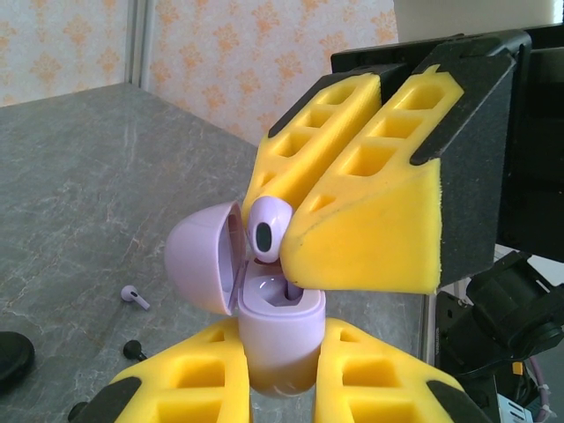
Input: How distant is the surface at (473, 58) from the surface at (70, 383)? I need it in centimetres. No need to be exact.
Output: 34 cm
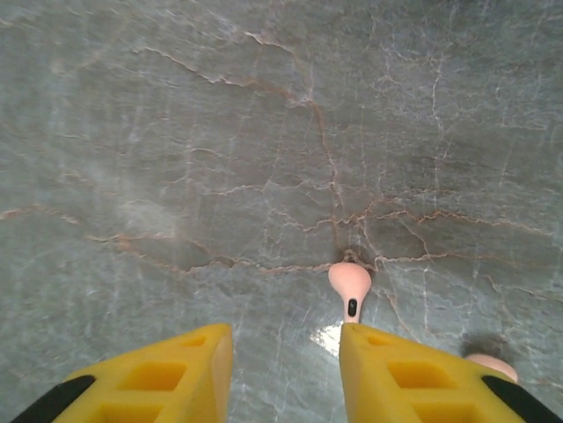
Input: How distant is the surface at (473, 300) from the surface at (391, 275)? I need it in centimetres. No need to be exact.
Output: 3 cm
